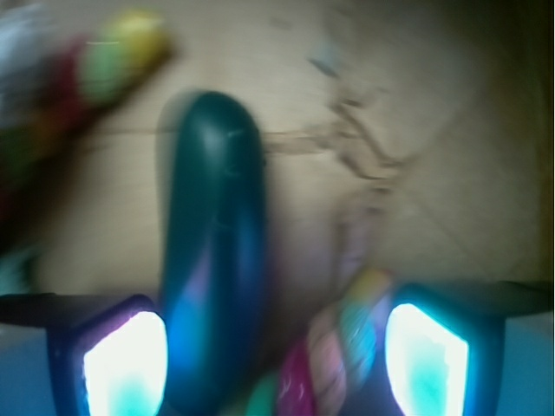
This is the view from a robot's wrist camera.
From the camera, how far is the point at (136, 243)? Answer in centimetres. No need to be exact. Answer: around 8 cm
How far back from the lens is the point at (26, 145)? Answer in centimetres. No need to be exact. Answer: around 7 cm
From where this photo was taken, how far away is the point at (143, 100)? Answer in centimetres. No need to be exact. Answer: around 8 cm
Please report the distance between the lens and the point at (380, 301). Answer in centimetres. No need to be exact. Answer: around 7 cm
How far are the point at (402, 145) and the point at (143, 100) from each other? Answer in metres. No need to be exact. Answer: around 0.07 m
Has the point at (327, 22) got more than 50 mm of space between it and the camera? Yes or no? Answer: yes
